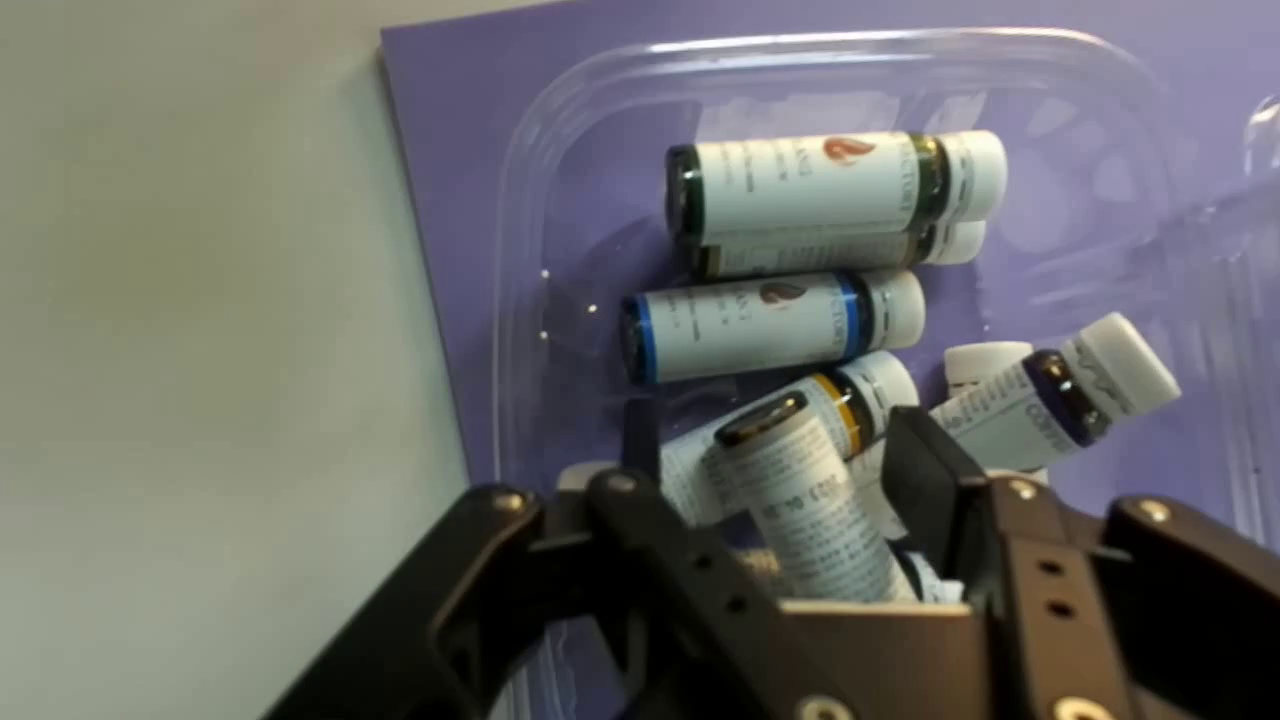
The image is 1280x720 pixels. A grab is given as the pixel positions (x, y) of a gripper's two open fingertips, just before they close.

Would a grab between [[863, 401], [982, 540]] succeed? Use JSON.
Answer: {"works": false, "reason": "slips"}

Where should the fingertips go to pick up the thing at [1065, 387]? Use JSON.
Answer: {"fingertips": [[960, 329], [1069, 475]]}

